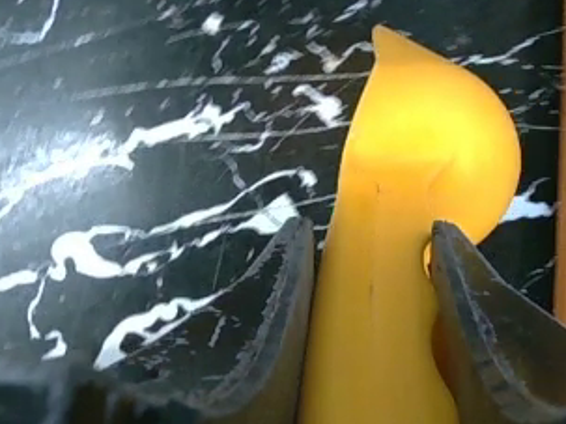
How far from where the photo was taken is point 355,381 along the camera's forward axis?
4.22 inches

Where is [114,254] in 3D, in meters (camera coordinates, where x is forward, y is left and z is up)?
(0.295, 0.064, -0.016)

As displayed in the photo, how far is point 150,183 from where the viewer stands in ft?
0.958

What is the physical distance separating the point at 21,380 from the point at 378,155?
0.460 feet

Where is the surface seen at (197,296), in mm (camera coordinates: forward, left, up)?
(304, 33, -33)

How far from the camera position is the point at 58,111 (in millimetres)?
282

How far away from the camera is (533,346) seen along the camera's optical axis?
0.274 ft

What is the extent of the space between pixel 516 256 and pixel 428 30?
110mm

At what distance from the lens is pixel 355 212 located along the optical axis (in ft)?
0.494

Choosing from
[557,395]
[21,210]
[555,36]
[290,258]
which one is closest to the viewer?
[557,395]

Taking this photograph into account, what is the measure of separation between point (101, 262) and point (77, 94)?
65 millimetres

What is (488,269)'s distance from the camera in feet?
0.371

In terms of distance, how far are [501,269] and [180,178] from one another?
0.147 m

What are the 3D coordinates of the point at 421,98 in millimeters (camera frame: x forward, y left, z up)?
(184, -36, 29)

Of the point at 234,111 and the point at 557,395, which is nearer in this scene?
the point at 557,395

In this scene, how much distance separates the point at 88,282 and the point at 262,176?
3.05 inches

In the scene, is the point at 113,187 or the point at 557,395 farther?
the point at 113,187

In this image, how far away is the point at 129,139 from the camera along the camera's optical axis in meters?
0.288

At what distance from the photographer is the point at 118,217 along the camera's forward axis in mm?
293

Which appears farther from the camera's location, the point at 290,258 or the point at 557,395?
the point at 290,258

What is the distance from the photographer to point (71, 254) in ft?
0.961

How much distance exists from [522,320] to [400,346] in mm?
26

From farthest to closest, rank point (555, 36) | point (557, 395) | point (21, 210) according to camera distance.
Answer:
point (555, 36) → point (21, 210) → point (557, 395)
